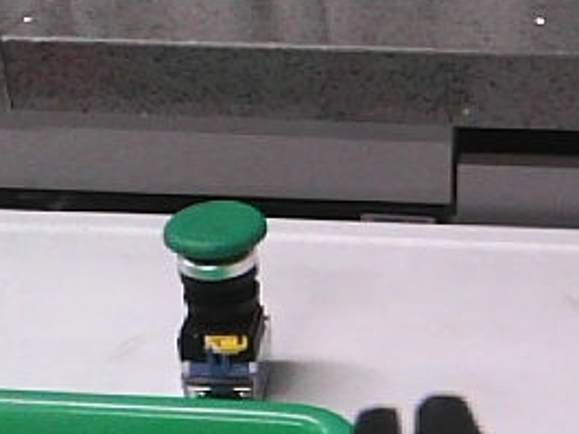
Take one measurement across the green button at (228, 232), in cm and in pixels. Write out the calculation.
Real size ≈ 3.7 cm
Edges: (164, 232), (265, 232)
Size in pixels = 265 - 164 = 101 px
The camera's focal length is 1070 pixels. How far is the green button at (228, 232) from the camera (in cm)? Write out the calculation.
Depth = focal length * real size / size in pixels = 1070 * 3.7 / 101 = 39.2 cm
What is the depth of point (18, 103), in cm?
54.1
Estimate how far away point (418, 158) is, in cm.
55.2
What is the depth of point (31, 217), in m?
0.572
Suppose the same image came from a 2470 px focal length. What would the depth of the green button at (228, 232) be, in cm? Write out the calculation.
Depth = focal length * real size / size in pixels = 2470 * 3.7 / 101 = 90.5 cm
